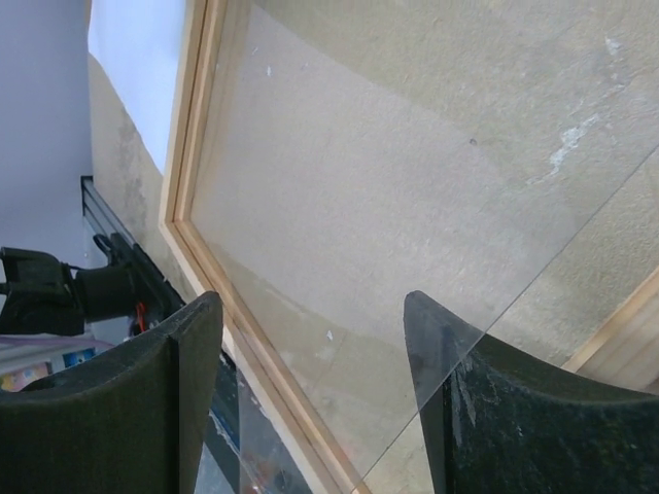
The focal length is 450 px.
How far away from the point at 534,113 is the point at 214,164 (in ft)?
0.828

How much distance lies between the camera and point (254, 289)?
326 millimetres

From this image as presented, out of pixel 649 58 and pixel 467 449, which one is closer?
pixel 467 449

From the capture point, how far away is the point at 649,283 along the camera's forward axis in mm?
136

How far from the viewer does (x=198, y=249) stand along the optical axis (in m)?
0.379

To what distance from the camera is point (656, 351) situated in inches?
5.36

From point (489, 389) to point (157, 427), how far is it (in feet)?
0.208

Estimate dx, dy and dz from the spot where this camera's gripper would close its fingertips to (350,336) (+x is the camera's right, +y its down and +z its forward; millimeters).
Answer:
(17, 32, 101)

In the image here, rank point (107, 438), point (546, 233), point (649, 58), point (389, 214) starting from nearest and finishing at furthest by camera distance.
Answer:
point (107, 438) < point (649, 58) < point (546, 233) < point (389, 214)

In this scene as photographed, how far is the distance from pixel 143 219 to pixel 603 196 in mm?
481

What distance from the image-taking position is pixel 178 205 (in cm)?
39.6

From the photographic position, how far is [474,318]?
0.185 m

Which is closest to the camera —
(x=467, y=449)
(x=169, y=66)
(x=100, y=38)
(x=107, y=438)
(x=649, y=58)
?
(x=107, y=438)

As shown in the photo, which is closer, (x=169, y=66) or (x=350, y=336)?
(x=350, y=336)

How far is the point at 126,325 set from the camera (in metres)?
0.542

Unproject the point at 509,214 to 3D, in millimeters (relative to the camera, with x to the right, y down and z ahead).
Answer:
(67, -12, 167)

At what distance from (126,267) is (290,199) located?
0.335 m

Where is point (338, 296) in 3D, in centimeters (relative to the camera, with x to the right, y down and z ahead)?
(0.5, 2.8, 25.3)

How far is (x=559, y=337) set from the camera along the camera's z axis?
0.159 m

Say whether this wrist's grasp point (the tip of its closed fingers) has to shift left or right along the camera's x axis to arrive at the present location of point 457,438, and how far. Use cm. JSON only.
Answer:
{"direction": "right", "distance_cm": 3.3}

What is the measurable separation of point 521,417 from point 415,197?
0.469 ft

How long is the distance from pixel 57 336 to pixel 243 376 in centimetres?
24.4

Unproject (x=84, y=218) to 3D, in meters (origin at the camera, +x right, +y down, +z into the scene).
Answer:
(-0.414, -0.048, 0.743)

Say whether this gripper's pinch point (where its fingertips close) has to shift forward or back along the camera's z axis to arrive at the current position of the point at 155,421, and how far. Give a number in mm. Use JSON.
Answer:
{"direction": "back", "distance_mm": 63}

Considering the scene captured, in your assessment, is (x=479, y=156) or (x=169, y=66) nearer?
(x=479, y=156)

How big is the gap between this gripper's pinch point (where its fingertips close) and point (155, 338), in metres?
0.061

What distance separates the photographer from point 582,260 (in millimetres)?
150
